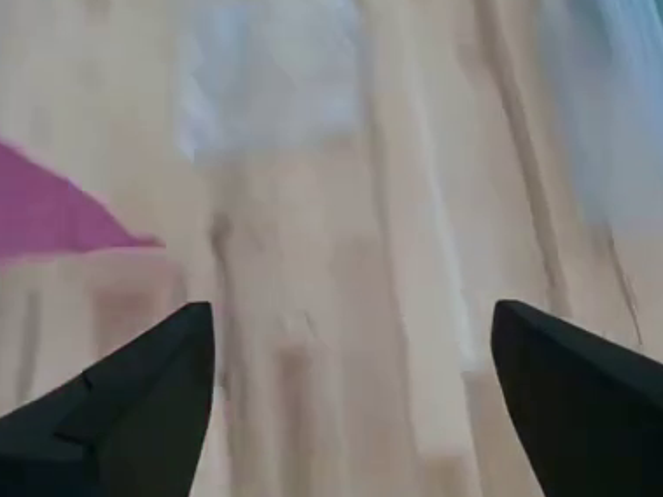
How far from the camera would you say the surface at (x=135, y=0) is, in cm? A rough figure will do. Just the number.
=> 50
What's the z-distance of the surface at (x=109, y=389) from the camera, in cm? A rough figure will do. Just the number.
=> 7
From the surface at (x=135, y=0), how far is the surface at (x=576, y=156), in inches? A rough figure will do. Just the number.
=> 16
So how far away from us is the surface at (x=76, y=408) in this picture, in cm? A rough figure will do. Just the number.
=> 6
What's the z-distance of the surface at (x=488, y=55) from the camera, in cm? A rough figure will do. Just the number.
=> 48
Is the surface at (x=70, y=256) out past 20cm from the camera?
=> Yes
